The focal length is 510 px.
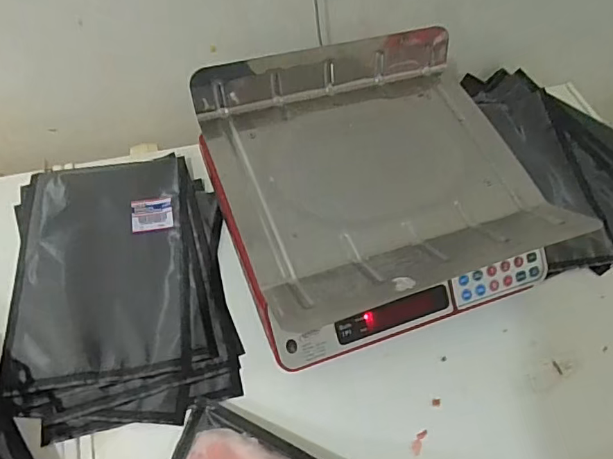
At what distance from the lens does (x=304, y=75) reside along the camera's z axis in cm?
63.9

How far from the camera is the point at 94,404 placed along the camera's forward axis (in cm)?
52.7

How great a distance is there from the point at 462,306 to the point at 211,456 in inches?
12.30

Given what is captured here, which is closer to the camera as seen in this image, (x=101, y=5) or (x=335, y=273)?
(x=335, y=273)

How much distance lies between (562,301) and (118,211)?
0.580m

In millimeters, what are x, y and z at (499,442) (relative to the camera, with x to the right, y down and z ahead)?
(203, 224, 517)

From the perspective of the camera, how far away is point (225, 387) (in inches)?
21.34

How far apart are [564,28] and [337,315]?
29.17 inches

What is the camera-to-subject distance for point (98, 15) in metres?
0.641

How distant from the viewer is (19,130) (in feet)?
2.417

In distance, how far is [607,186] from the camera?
698mm

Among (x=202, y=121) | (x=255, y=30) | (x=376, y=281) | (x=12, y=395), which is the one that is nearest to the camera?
(x=376, y=281)

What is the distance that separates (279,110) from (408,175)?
0.179 meters

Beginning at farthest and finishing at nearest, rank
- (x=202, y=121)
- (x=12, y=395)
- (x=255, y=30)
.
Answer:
(x=255, y=30) > (x=202, y=121) > (x=12, y=395)

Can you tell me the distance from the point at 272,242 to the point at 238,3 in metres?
0.348

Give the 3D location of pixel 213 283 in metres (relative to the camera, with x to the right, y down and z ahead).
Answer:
(-0.111, 0.066, 0.613)

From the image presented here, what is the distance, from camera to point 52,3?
24.25 inches

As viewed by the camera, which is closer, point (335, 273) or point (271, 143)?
point (335, 273)

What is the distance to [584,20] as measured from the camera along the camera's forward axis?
872 mm

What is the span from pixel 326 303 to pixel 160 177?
13.43 inches

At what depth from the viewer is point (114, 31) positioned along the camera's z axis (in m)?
0.659

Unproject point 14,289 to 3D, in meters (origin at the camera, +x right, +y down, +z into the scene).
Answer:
(-0.340, 0.070, 0.600)
